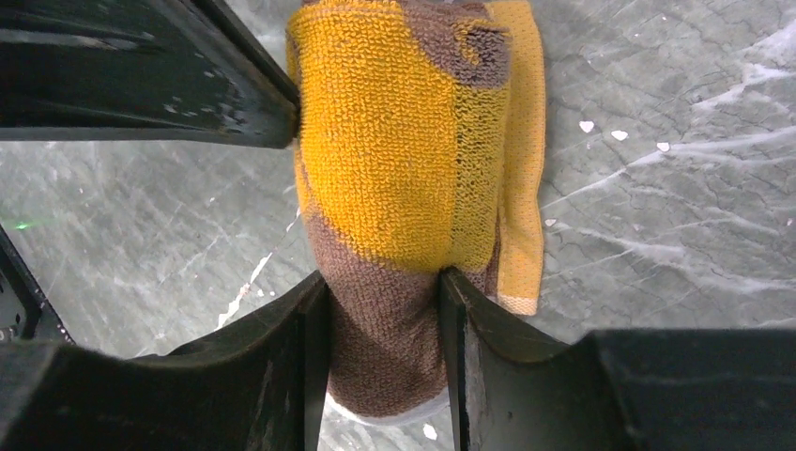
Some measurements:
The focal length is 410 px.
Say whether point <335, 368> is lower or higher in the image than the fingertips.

In the image, point <335, 368> appears lower than the fingertips.

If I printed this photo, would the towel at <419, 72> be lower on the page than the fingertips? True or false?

False.

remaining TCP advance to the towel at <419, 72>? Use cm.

1.7 cm ahead.

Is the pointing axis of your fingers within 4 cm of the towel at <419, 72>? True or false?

False.

